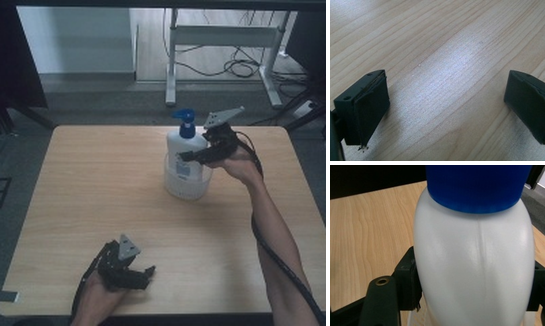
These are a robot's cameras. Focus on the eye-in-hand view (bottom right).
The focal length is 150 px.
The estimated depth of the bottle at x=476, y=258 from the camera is 6 centimeters.
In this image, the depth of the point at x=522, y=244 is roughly 6 centimeters.
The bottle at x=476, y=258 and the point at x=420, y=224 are 3 centimeters apart.
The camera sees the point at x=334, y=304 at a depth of 25 centimeters.
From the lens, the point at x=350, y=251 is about 32 centimeters away.
